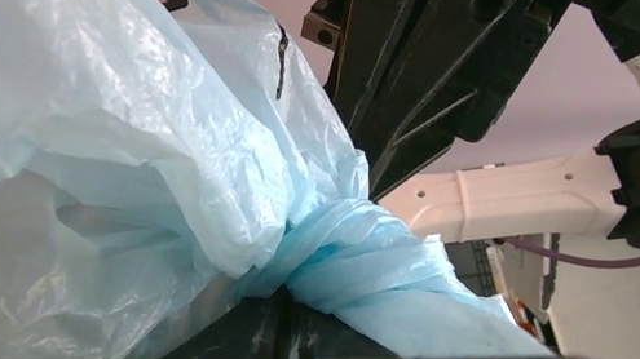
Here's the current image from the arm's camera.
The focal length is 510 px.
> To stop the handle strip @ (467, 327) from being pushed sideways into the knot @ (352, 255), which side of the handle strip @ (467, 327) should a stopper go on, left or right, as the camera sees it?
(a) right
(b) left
(b) left
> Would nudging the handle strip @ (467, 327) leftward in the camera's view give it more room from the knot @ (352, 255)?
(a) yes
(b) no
(b) no
